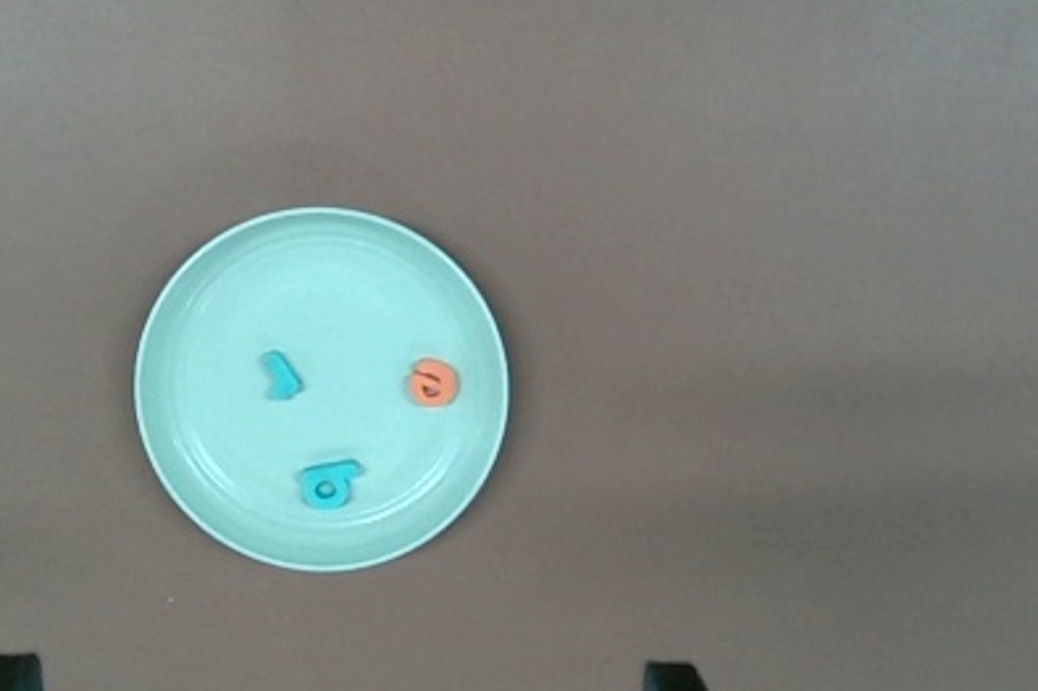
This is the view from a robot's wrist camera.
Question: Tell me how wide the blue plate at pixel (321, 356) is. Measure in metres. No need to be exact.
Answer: 0.20m.

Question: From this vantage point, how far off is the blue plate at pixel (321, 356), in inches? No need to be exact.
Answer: 22in.

